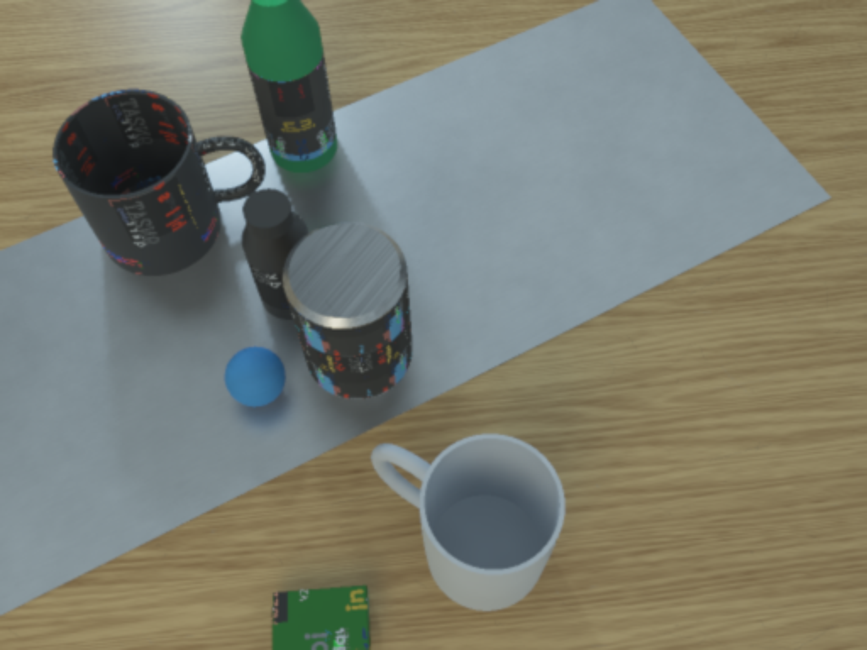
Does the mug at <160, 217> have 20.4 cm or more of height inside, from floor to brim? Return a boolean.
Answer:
false
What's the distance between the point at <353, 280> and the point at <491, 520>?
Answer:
about 17.5 cm
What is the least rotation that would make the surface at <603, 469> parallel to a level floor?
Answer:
about 0°
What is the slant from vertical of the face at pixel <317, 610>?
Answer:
about 90°
